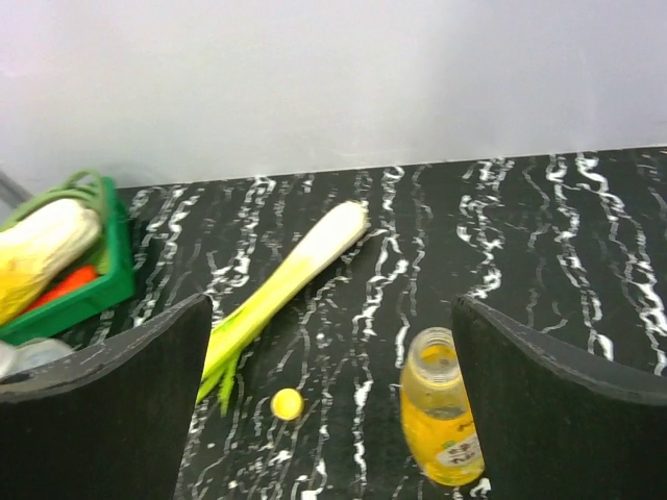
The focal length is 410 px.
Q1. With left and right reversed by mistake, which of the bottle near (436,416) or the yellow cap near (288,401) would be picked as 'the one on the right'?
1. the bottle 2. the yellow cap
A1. 2

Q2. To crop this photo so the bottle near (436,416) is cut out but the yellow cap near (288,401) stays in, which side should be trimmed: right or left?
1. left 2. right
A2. 2

